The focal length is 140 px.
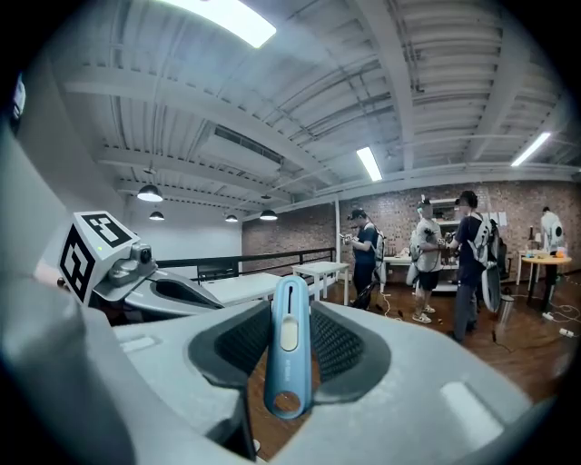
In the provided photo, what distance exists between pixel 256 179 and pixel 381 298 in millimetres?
4243

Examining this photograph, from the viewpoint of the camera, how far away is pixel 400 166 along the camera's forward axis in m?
2.673

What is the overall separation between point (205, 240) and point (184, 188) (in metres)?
2.215

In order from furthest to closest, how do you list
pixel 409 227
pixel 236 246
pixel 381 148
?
pixel 236 246
pixel 409 227
pixel 381 148

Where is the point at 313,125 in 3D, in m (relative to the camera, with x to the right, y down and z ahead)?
(0.360, -1.753, 1.857)

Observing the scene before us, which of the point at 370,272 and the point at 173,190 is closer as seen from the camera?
the point at 370,272

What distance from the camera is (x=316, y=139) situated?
2.170m

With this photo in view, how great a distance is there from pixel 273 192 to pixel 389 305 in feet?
13.826

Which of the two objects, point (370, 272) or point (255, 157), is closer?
point (370, 272)

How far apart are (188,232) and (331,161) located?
217.55 inches

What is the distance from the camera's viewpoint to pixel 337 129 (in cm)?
189.0

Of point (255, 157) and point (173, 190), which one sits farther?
point (173, 190)

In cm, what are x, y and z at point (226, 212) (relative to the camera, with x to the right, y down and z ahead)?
(-284.7, -98.6, 565.7)

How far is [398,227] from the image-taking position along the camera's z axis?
2.844m

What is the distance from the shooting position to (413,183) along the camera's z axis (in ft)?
8.299

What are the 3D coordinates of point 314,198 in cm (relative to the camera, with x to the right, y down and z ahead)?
(75.1, -116.5, 431.4)

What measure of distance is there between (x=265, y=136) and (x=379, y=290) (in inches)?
147.25

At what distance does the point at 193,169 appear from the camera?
2624 millimetres

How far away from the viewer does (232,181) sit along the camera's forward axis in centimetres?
335.2

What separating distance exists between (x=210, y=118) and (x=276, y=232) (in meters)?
4.407

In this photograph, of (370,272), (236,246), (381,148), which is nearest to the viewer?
(370,272)

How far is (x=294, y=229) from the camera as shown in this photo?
15.930ft

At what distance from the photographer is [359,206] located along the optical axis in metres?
3.516
